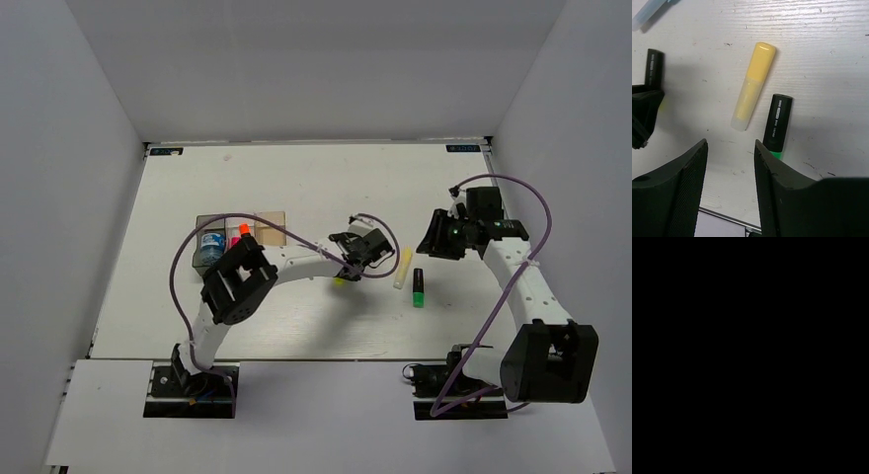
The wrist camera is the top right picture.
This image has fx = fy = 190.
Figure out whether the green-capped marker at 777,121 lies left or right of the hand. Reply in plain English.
In the photo, the green-capped marker at 777,121 is found to the right of the gripper.
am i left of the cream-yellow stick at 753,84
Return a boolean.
true
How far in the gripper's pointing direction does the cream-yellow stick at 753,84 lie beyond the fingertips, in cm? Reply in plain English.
Along the tool axis, the cream-yellow stick at 753,84 sits beyond the tool tip by 9.9 cm.
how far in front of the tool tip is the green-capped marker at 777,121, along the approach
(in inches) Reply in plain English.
The forward offset of the green-capped marker at 777,121 from the gripper's fingertips along the approach axis is 2.7 in.
